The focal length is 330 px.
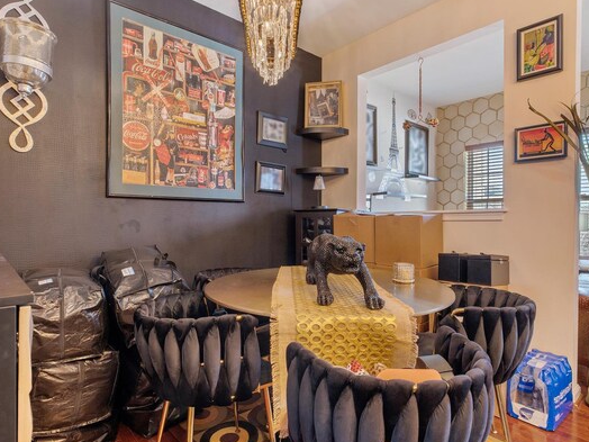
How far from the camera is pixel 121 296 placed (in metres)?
1.80

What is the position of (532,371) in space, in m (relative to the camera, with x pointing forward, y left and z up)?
(1.86, -1.33, -0.84)

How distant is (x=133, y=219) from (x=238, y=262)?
95 cm

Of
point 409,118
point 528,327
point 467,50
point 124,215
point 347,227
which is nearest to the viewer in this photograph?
point 528,327

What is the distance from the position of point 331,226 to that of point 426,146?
2866 millimetres

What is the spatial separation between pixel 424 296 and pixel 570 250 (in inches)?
50.2

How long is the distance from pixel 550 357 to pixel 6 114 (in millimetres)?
3426

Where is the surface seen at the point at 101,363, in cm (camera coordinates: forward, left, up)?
(166, 96, -71)

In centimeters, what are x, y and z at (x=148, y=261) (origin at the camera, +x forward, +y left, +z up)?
(204, 89, -25)

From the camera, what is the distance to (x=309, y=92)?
3.39 meters

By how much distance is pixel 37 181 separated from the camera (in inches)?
79.3

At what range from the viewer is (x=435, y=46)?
8.83 ft

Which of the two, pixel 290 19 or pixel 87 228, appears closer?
pixel 290 19

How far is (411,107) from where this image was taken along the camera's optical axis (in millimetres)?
4757

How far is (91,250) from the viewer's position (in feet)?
7.21

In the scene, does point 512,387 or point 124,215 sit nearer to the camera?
point 512,387

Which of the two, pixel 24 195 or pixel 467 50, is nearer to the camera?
pixel 24 195

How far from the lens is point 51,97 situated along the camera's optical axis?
6.73 feet

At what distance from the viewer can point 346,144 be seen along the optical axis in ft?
11.2

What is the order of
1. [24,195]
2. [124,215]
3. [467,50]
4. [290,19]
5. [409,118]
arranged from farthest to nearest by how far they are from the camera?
[409,118], [467,50], [124,215], [24,195], [290,19]

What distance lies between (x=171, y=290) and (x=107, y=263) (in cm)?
41

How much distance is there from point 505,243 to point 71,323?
8.67 feet

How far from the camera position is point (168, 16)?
99.8 inches
